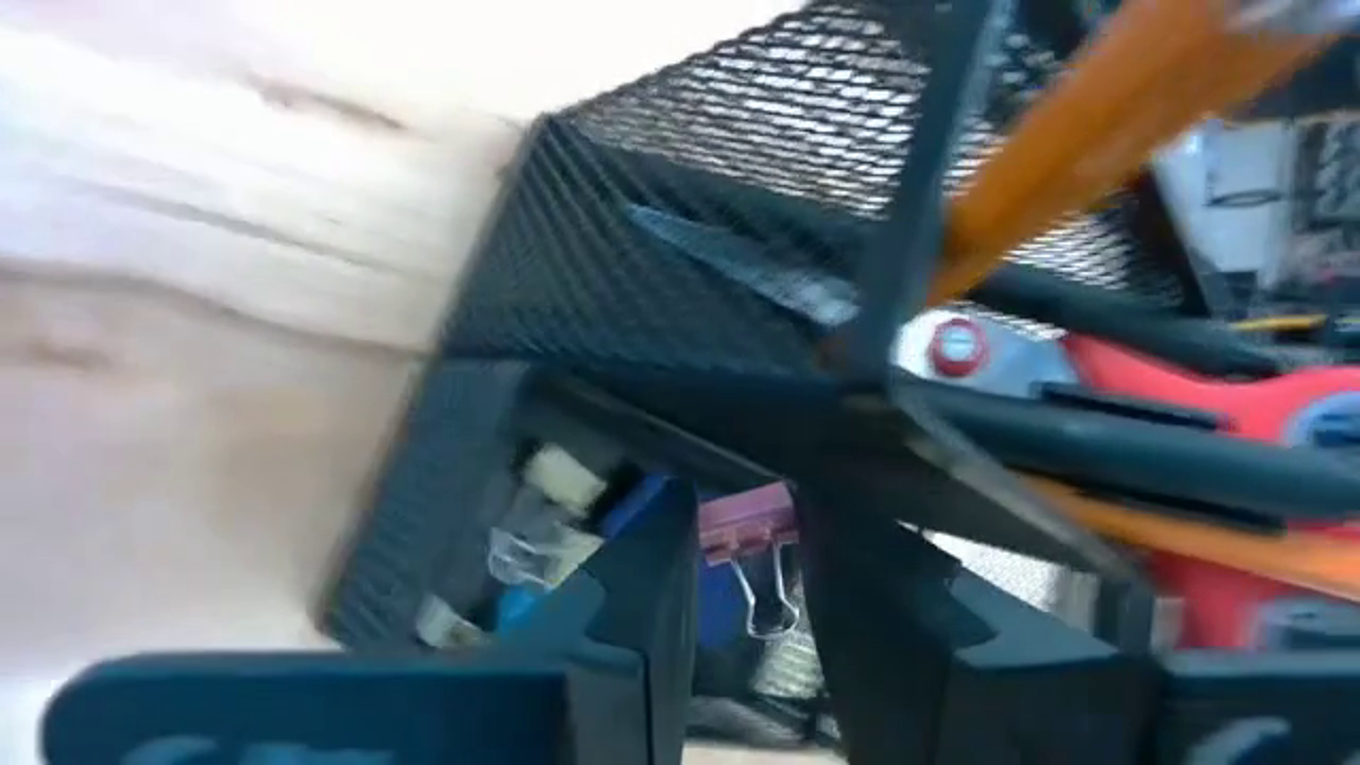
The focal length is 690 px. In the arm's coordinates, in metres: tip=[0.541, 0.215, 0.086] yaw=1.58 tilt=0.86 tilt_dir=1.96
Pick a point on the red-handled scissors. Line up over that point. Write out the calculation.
Red-handled scissors: pixel (1210, 389)
Where the gripper would land: (750, 509)
Error right in the picture ~ 0.053 m
Error up in the picture ~ 0.019 m
Picture right, in the arm's axes = (cos(yaw), sin(yaw)) = (cos(1.58), sin(1.58)) = (-0.009, 1.000)
Picture up, in the arm's axes = (-sin(yaw), cos(yaw)) = (-1.000, -0.009)
Move = error right * picture right + error up * picture up = 0.053 * (-0.009, 1.000) + 0.019 * (-1.000, -0.009) = (-0.019, 0.053) m
Target = tip + move = (0.541, 0.215) + (-0.019, 0.053) = (0.522, 0.268) m
Distance to move = sqrt((-0.019)**2 + 0.053**2) = 0.056 m
Lined up to begin with (within 0.02 m)? 0.056 >= 0.02, so no
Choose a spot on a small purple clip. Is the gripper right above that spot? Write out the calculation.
Small purple clip: pixel (742, 521)
Where the gripper would land: (750, 509)
Error right in the picture ~ -0.004 m
Error up in the picture ~ -0.001 m
Picture right, in the arm's axes = (cos(yaw), sin(yaw)) = (cos(1.58), sin(1.58)) = (-0.009, 1.000)
Picture up, in the arm's axes = (-sin(yaw), cos(yaw)) = (-1.000, -0.009)
Move = error right * picture right + error up * picture up = -0.004 * (-0.009, 1.000) + (-0.001) * (-1.000, -0.009) = (0.001, -0.004) m
Target = tip + move = (0.541, 0.215) + (0.001, -0.004) = (0.542, 0.211) m
Distance to move = sqrt(0.001**2 + (-0.004)**2) = 0.004 m
Lined up (within 0.02 m)? 0.004 < 0.02, so yes
